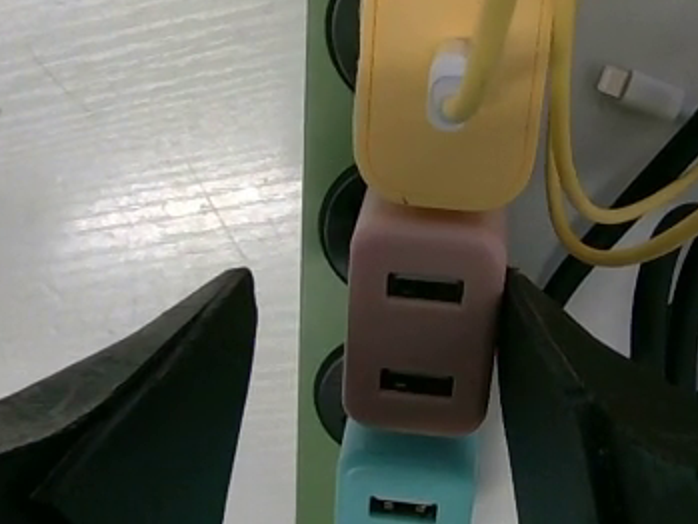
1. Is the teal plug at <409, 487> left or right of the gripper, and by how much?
7 mm to the right
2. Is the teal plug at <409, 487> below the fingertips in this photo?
yes
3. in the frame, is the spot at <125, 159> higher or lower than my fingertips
higher
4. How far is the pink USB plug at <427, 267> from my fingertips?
21 mm
